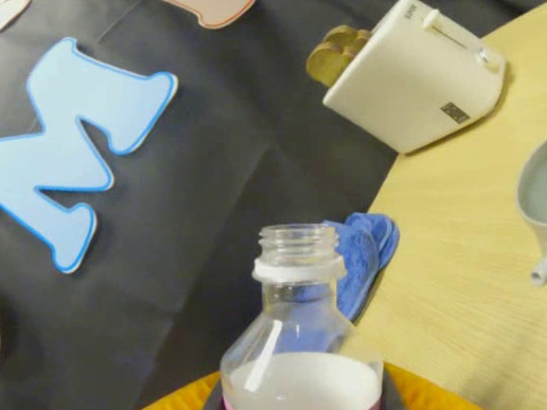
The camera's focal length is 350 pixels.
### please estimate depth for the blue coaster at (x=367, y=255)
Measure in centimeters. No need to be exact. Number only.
39

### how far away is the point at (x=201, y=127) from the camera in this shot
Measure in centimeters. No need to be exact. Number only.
50

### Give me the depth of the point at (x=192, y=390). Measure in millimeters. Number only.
114

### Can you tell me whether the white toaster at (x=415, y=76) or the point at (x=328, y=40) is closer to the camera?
white toaster at (x=415, y=76)

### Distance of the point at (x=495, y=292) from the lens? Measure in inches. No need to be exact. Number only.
8

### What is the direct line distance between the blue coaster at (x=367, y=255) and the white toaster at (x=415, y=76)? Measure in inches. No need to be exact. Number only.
10

